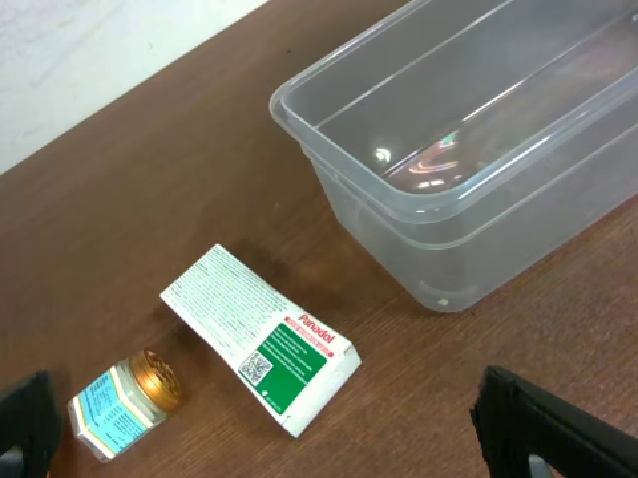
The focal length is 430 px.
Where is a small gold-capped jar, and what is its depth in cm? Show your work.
Pixel: (129, 400)
Endpoints: (102, 375), (145, 431)
Size in pixels = sqrt((145 - 102)**2 + (431 - 375)**2) = 71 px
Actual size ~ 3.7 cm
Distance from the camera = focal length * actual size / size in pixels = 430 * 3.7 / 71 = 22.4 cm
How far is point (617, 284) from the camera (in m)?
0.207
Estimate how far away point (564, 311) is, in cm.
20.8
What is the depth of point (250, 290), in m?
0.249
